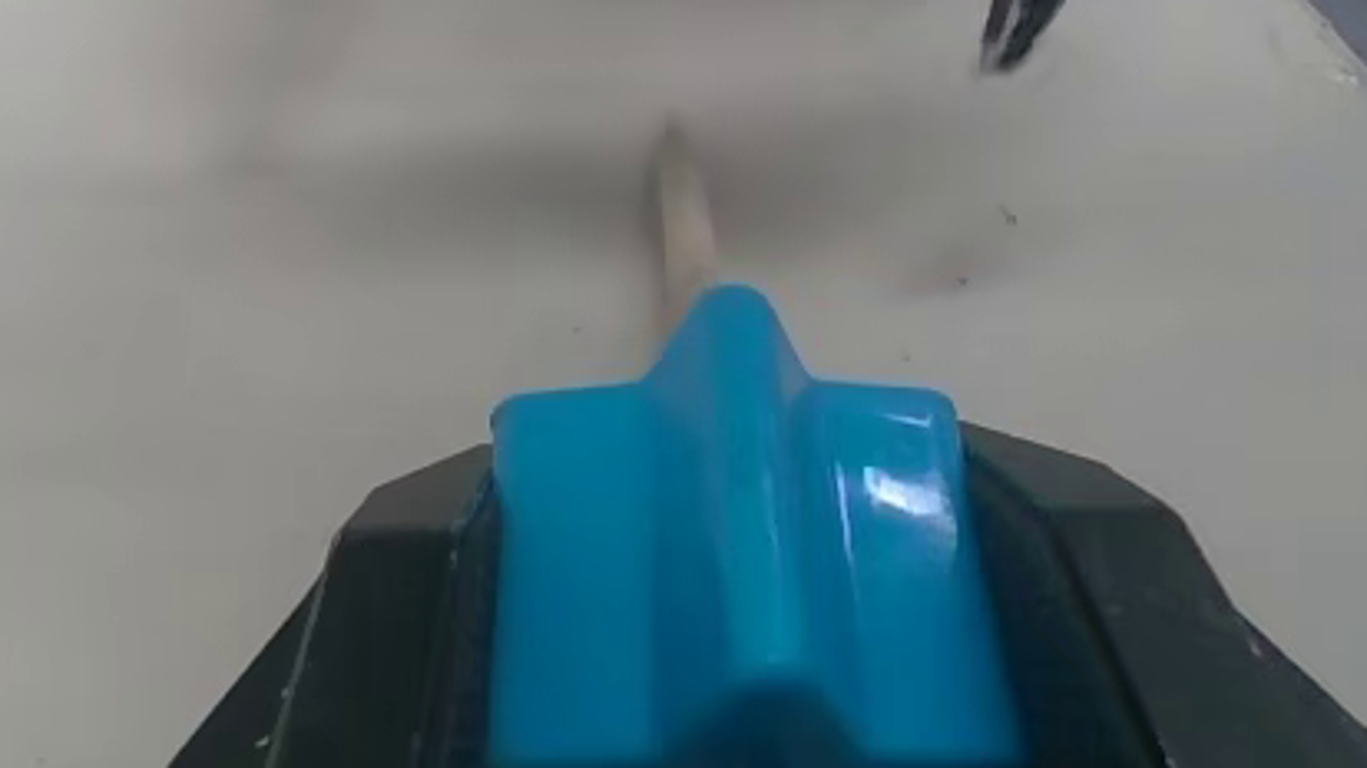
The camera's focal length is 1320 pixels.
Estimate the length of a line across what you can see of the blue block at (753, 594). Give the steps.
Real span ≈ 2.9 cm
Edges: (502, 598), (985, 591)
Span in the image = √((985 − 502)² + (598 − 591)²) = 483 px
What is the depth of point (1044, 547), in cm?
7.3
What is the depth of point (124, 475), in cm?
11.2
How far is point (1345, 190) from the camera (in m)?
0.139
